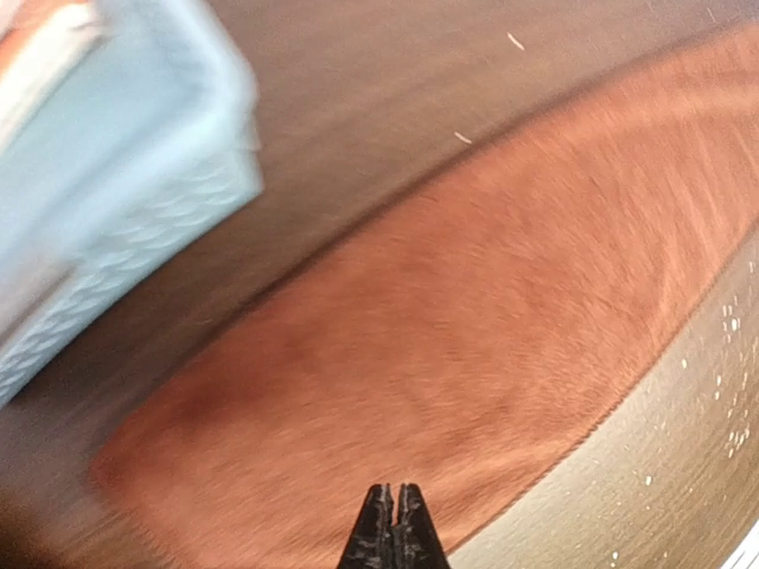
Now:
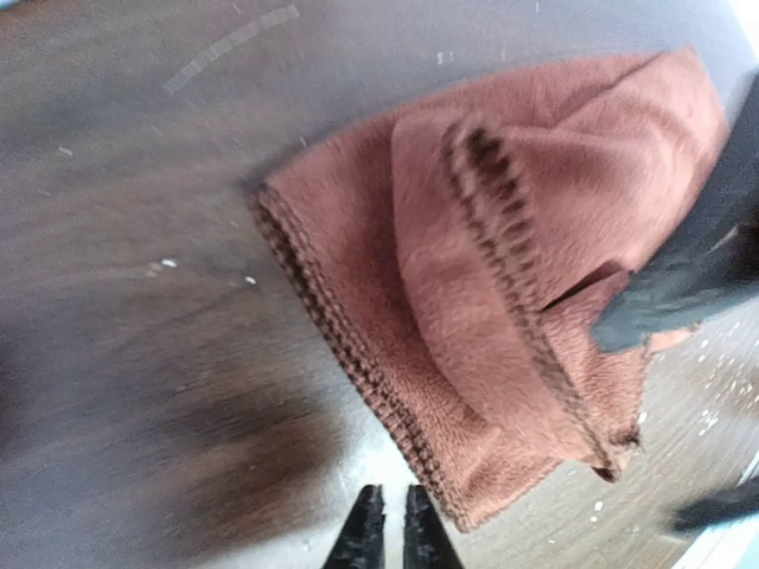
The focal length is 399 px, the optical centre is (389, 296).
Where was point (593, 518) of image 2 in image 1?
[612, 564]
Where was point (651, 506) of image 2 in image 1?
[679, 534]
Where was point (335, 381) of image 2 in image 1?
hidden
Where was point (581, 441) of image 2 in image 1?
out of view
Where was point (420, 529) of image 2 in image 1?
on the gripper
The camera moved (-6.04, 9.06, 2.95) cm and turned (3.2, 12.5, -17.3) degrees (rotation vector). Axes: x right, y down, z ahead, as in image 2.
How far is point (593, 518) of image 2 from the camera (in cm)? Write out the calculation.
In image 1: (612, 564)
Lens distortion: too large to triangulate
Estimated depth ≈ 15.8 cm
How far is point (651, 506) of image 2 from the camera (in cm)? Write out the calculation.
In image 1: (679, 534)
Lens distortion: too large to triangulate
Estimated depth ≈ 17.8 cm
